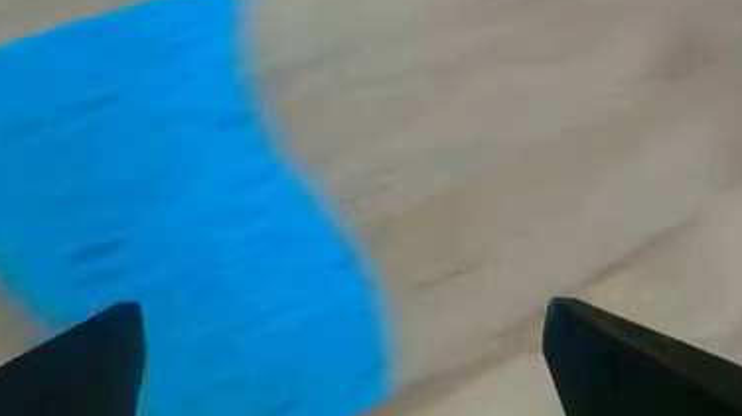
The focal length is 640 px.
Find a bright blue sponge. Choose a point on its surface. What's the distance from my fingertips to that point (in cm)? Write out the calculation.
Where the fingertips would meet: at (340, 321), depth: about 11.0 cm
Bright blue sponge: at (125, 192), depth: about 14.1 cm
Forward = object depth - fingertip depth = 14.1 - 11.0 = 3.1 cm
Right of the fingertips: about -4.4 cm
Down from the fingertips: about -2.3 cm
Total distance = sqrt(forward^2 + right^2 + down^2) = sqrt(3.1^2 + (-4.4)^2 + (-2.3)^2) = 5.9 cm
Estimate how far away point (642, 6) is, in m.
0.209
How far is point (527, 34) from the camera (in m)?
0.191
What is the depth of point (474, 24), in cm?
18.3
